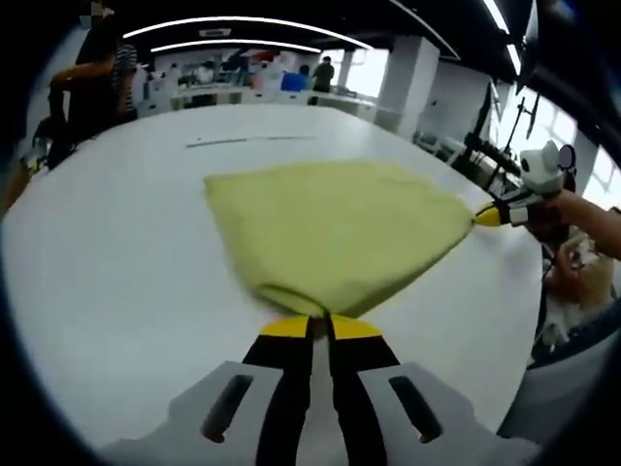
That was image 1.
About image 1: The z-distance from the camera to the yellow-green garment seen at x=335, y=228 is 19.6 centimetres.
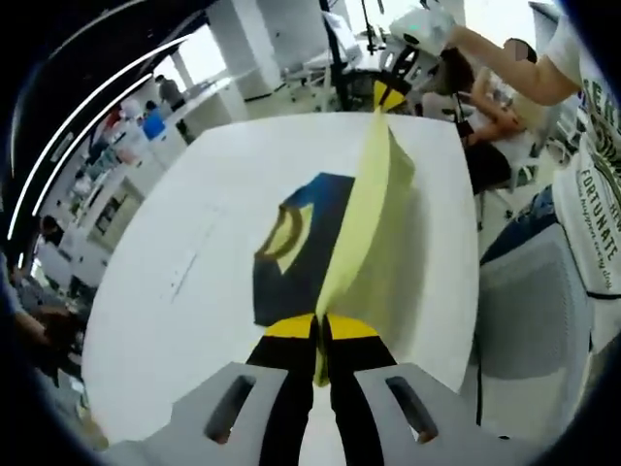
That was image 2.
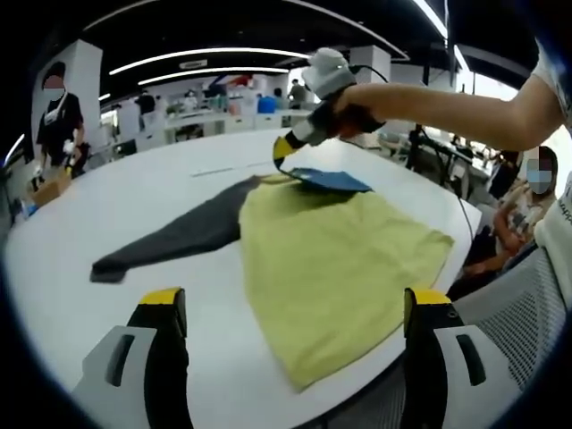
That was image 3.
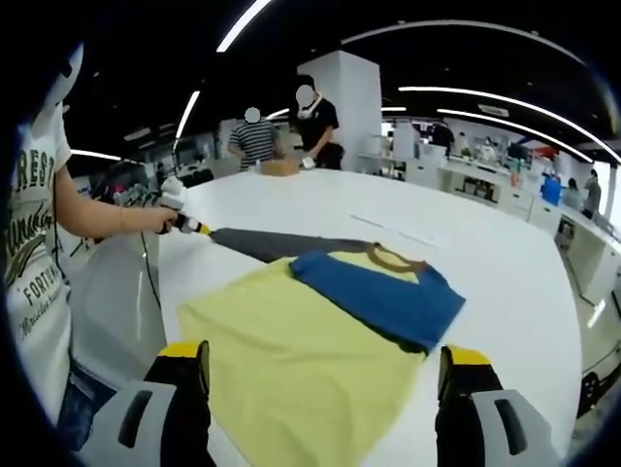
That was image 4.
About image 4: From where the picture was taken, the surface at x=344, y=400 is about 18.3 centimetres away.
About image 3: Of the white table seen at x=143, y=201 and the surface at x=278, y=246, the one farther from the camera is the white table seen at x=143, y=201.
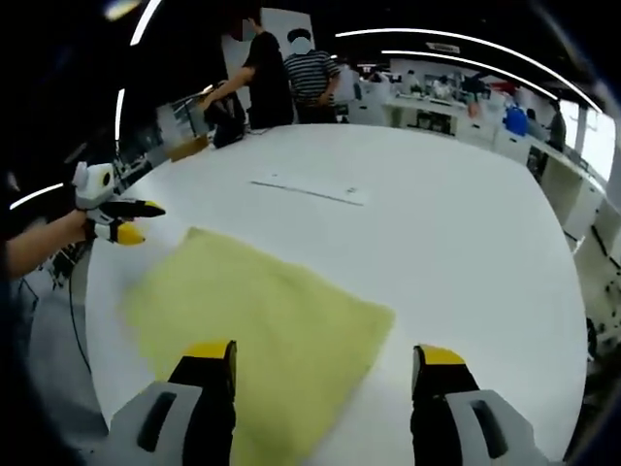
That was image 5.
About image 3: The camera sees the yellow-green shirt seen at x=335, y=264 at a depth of 25.4 centimetres.
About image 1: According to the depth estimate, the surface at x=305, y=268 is 14.9 centimetres from the camera.
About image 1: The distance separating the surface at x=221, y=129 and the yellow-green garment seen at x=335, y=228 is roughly 42.6 centimetres.
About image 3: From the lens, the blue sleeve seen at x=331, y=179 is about 48.2 centimetres away.
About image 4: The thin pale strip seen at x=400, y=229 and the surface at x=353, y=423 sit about 49.1 centimetres from each other.
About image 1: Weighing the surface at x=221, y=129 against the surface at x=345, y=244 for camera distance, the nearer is the surface at x=345, y=244.
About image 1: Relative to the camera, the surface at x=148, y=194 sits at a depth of 19.7 centimetres.
